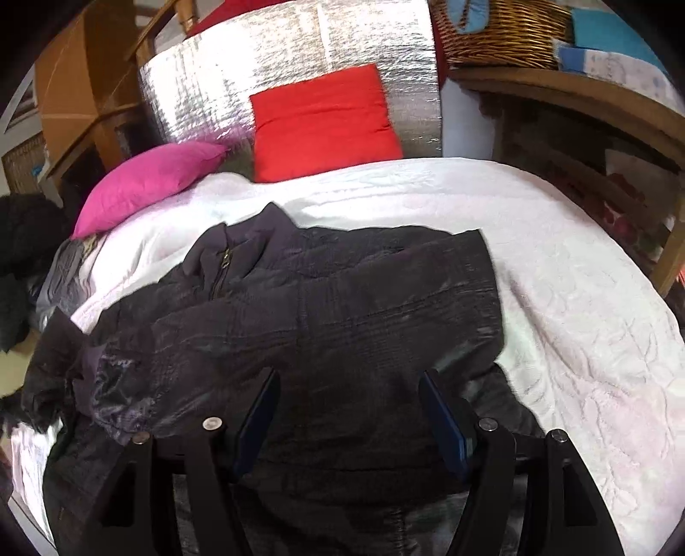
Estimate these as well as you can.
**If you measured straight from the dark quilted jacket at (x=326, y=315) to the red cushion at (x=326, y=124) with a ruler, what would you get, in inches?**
23.7 inches

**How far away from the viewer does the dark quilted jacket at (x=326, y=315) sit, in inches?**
7.6 inches

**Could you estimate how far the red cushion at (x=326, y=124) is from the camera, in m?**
0.569 meters

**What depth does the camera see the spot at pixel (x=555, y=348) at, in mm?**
162 millimeters

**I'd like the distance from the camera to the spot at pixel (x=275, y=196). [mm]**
462 millimeters

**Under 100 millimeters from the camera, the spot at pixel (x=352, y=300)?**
no

